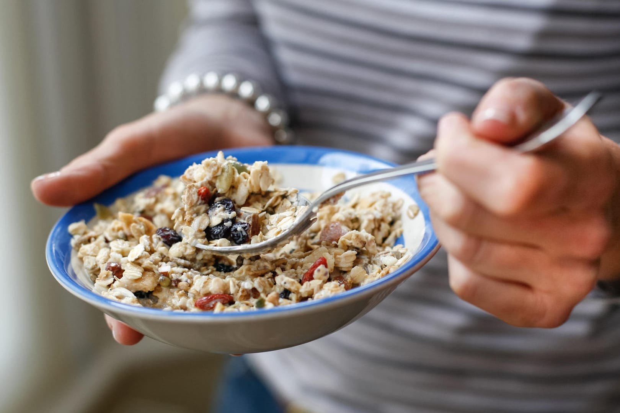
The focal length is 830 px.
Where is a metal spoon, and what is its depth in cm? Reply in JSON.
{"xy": [403, 169], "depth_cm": 33.5}
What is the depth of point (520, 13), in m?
0.488
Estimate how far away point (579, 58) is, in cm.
49.5
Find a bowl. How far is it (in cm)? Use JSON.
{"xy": [266, 319], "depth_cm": 33.4}
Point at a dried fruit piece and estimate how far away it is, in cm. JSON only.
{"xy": [213, 301], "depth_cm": 37.4}
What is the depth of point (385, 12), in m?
0.539
